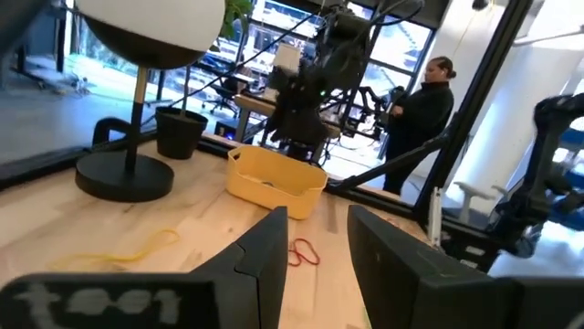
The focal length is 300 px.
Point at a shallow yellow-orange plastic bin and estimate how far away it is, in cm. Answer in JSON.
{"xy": [272, 170], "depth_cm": 70.8}
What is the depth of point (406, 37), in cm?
415.2
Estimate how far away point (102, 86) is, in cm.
390.2
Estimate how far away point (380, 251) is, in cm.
7.6
